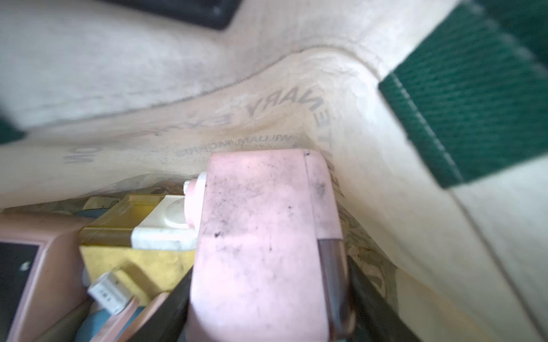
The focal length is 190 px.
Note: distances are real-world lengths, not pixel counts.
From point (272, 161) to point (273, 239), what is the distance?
0.034 m

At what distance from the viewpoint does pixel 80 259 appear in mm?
131

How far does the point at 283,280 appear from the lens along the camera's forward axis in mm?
75

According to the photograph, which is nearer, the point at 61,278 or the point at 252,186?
the point at 252,186

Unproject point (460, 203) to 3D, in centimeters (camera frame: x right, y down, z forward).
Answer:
(6.1, 1.2, 6.1)

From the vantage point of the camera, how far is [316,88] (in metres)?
0.085

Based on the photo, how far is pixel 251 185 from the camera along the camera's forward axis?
0.090 m

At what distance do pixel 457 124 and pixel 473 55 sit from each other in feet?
0.054

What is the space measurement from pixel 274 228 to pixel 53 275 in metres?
0.140

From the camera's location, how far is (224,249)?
79mm

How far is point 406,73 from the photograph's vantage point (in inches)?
2.39

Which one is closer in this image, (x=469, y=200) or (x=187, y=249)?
(x=469, y=200)

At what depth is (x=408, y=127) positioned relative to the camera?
0.217 feet

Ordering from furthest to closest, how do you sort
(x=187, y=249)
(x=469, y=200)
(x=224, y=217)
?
(x=187, y=249)
(x=224, y=217)
(x=469, y=200)

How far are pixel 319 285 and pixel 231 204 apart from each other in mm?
47

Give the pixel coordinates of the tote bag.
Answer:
(267,118)

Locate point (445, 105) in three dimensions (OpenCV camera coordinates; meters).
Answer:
(0.052, -0.016, 0.056)

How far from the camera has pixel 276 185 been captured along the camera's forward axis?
0.090m
